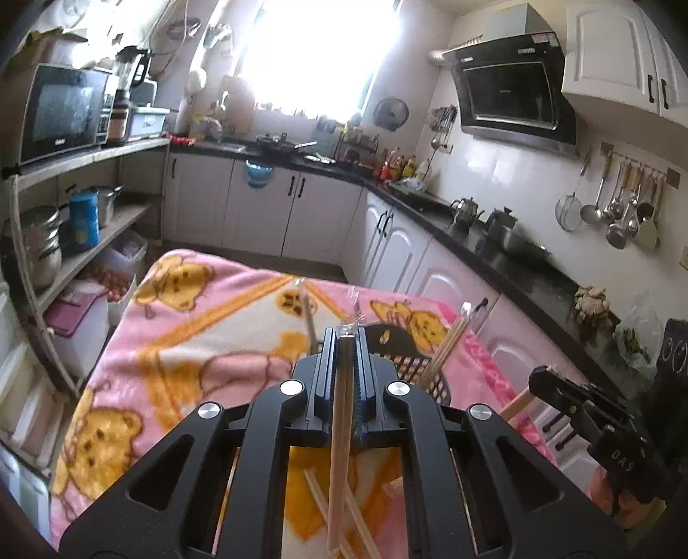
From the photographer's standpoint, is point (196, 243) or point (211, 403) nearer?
point (211, 403)

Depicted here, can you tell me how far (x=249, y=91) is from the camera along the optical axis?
1.556 m

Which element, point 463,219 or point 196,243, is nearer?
point 463,219

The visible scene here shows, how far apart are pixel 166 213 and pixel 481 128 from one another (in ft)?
6.597

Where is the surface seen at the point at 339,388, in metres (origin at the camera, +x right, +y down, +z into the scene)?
(-0.002, 0.047, 0.102)

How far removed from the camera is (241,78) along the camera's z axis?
4.871 feet

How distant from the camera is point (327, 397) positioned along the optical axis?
7.5cm

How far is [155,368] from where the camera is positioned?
29.4 centimetres

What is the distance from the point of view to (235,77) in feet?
4.785

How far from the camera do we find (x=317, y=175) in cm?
152.6

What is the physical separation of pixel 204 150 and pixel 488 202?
65.59 inches

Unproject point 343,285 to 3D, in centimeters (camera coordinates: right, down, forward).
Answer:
(0.0, 2.9, 68.1)

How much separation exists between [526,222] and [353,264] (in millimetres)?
1053

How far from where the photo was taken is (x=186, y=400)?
280 mm

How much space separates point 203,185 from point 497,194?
5.579 feet

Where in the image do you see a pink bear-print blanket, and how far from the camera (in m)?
(193, 343), 0.366 m

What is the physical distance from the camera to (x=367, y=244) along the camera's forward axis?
150.5cm

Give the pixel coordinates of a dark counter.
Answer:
(515, 262)

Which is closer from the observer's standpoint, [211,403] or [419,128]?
[211,403]
